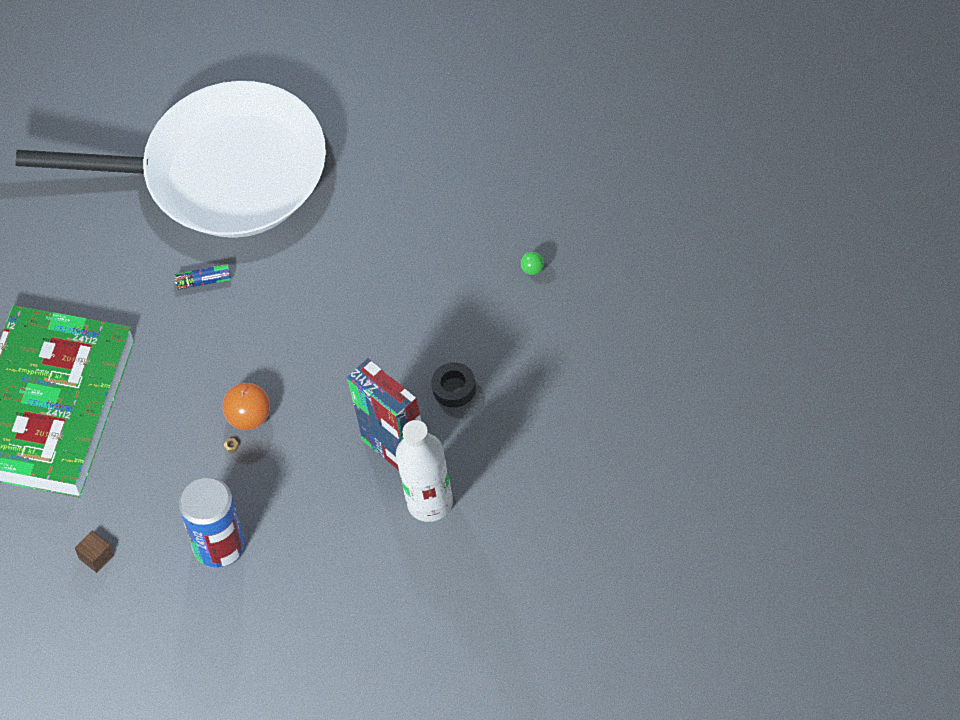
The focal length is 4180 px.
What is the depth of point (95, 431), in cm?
529.2
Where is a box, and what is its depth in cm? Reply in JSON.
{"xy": [381, 409], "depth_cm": 512.7}
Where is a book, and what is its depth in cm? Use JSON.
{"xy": [56, 396], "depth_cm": 531.3}
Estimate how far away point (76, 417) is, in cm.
529.4
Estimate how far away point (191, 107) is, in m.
5.523
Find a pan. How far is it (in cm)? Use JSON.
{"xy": [220, 158], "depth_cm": 551.1}
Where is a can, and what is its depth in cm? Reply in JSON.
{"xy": [211, 522], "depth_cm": 510.1}
